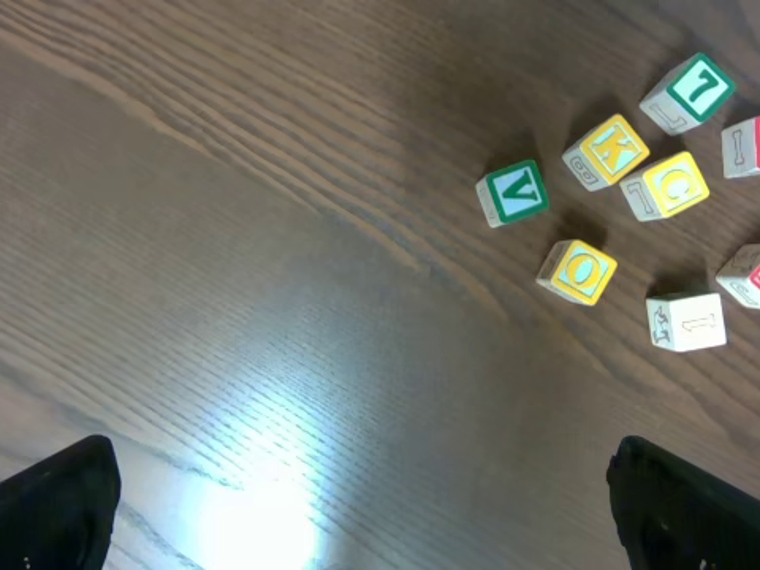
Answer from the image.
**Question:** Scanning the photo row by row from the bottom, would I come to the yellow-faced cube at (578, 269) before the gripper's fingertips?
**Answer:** No.

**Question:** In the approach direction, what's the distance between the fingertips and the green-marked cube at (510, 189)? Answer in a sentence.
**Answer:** The remaining forward travel before the fingers are even with the green-marked cube at (510, 189) is 9 inches.

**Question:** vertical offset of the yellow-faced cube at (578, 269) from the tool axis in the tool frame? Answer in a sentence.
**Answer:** The TCP, moving up or down in the end effector's frame to center on the yellow-faced cube at (578, 269), needs to go 2 inches down.

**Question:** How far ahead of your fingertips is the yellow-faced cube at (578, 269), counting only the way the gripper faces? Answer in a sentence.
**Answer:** Measured along the approach axis, the fingertips are short of the yellow-faced cube at (578, 269) by 8 inches.

